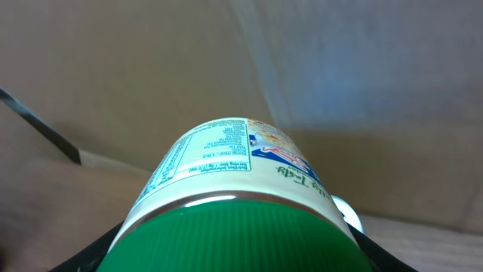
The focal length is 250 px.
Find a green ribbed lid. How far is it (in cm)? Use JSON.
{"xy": [235, 235], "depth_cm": 4.9}
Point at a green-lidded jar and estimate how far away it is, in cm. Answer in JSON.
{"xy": [234, 211], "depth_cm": 5.3}
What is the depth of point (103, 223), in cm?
39.0
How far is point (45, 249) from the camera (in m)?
0.40
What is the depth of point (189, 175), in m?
0.07
